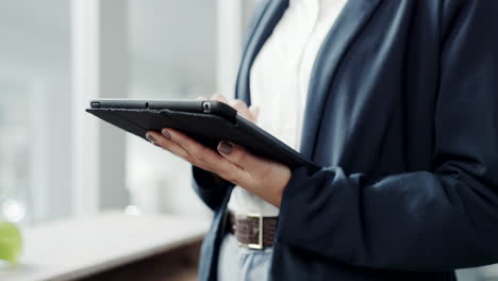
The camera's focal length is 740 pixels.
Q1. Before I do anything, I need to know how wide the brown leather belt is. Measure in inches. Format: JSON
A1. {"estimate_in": 1.7}

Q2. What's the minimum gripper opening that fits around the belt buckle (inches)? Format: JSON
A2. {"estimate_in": 1.3}

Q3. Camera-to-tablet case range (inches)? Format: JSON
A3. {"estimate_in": 31.3}

